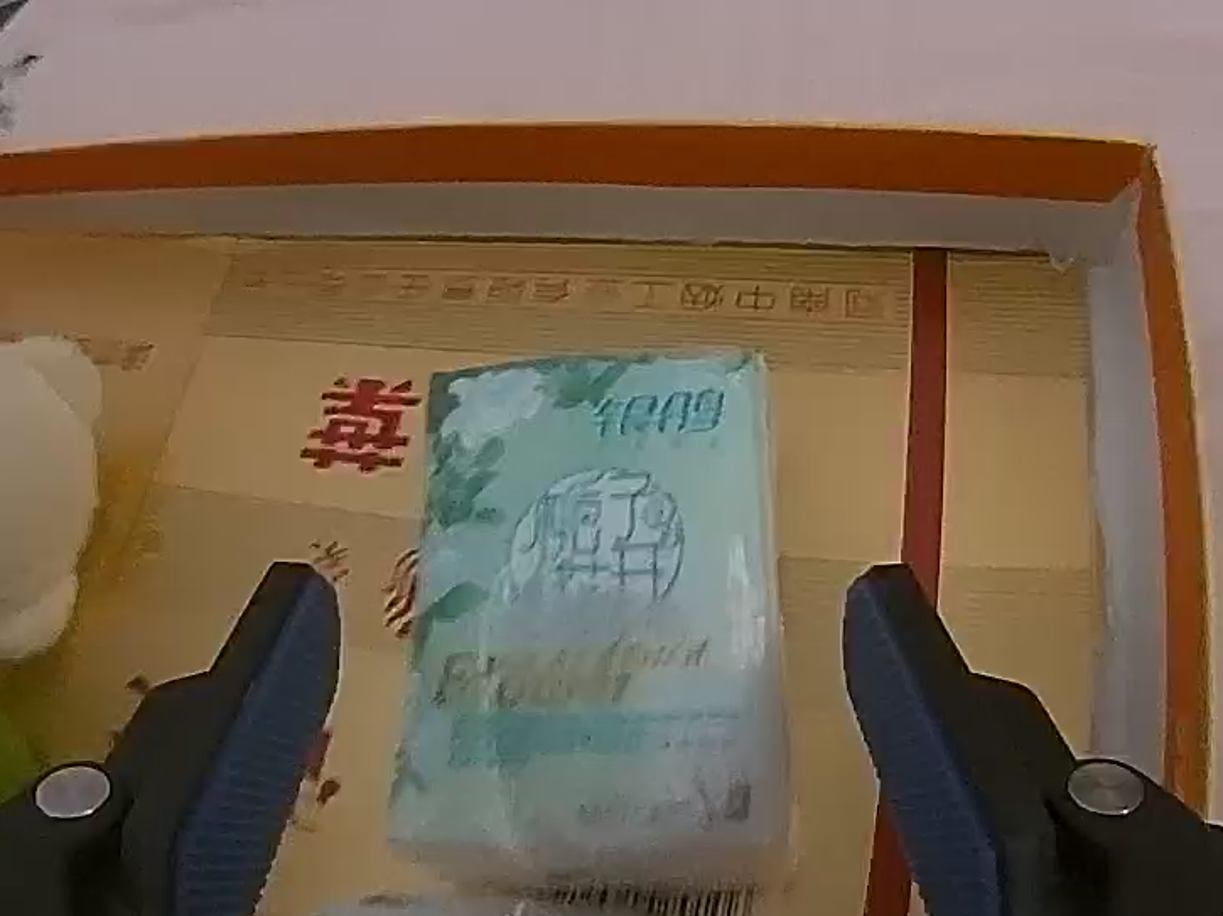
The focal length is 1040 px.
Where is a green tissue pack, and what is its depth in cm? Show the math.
Location: (594, 594)
Edge pixels: (413, 616), (780, 624)
Span in the image = √((780 − 413)² + (624 − 616)²) = 367 px
True span ≈ 5.0 cm
Depth = focal length × true span / span in the image = 1040 × 5.0 / 367 = 14.2 cm
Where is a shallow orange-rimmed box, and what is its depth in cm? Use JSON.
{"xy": [518, 159], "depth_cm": 18.8}
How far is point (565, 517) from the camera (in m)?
0.142
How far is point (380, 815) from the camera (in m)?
0.148
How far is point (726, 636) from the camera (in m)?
0.129
